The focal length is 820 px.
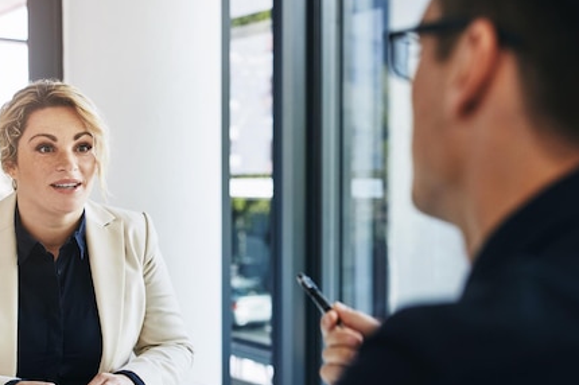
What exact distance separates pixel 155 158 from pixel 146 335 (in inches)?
30.7

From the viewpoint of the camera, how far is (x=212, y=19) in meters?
2.90

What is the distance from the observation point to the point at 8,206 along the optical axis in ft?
6.69

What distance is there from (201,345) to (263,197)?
0.61 metres

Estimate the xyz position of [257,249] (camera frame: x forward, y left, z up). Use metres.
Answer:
(3.17, 0.12, -0.22)

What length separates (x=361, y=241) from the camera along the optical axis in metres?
3.03

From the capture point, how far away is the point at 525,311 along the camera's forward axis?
55 cm

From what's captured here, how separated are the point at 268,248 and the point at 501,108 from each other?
248cm

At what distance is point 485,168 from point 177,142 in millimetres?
2181

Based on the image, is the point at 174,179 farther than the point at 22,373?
Yes

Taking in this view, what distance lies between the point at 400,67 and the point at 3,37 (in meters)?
1.92

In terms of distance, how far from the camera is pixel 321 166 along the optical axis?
3.06 metres

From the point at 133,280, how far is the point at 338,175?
3.87ft

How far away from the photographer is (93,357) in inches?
78.1

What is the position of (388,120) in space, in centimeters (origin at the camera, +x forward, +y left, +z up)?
(293, -35, 26)

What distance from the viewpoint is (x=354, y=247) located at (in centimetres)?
305

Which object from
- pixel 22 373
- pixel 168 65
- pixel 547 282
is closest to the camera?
pixel 547 282

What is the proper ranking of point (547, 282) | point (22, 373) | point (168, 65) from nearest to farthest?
point (547, 282) → point (22, 373) → point (168, 65)

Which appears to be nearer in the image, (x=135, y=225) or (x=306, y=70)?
(x=135, y=225)

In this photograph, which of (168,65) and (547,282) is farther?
(168,65)

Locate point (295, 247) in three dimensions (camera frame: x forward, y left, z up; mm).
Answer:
(3073, -23, -204)

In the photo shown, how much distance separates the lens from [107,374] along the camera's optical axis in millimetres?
1818

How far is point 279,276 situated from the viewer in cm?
306
